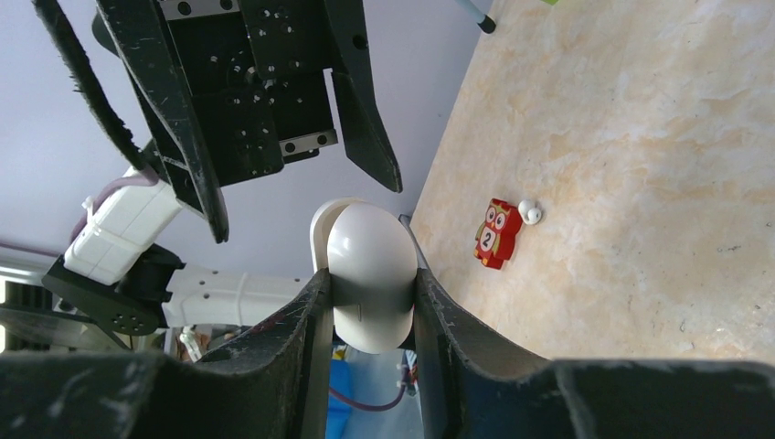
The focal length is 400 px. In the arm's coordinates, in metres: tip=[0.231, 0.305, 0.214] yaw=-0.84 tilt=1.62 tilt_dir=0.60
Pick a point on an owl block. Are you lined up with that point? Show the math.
Owl block: at (499, 229)
Spot straight below the gripper: (746, 371)
Error right in the picture ≈ -0.112 m
Error up in the picture ≈ 0.211 m
Picture right, in the arm's axes = (cos(yaw), sin(yaw)) = (cos(-0.84), sin(-0.84)) = (0.667, -0.745)
Picture up, in the arm's axes = (-sin(yaw), cos(yaw)) = (0.745, 0.667)
Move = error right × picture right + error up × picture up = -0.112 × (0.667, -0.745) + 0.211 × (0.745, 0.667) = (0.082, 0.224) m
New position = tip + move = (0.231, 0.305) + (0.082, 0.224) = (0.313, 0.529) m
Length of the move = √(0.082² + 0.224²) = 0.239 m
Lined up (within 0.02 m)? 0.239 ≥ 0.02, so no
